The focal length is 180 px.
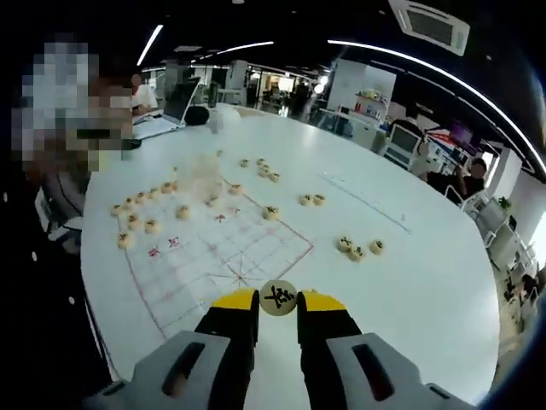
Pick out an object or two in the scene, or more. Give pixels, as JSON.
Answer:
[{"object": "clear chessboard", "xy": [217, 260]}]

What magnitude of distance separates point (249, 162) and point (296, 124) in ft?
2.33

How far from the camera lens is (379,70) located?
2646 millimetres

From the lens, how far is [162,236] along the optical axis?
231mm

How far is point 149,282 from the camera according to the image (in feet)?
0.55

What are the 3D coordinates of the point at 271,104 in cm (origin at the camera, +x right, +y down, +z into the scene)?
(-21.0, -312.4, 493.7)

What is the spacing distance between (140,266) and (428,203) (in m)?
0.81

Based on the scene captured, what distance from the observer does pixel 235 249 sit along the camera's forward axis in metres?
0.24

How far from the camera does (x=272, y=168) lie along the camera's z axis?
46.4cm

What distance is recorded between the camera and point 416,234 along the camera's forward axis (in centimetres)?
33.7

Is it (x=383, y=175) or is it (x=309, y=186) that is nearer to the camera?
(x=309, y=186)

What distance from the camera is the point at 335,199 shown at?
39.3 cm

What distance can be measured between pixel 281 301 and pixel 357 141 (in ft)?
10.69

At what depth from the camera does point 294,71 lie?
425.3 cm

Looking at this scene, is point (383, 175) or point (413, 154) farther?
point (413, 154)

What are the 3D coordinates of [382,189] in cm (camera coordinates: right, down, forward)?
(32.4, -5.2, 49.3)

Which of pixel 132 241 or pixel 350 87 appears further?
pixel 350 87

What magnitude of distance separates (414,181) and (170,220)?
900 millimetres
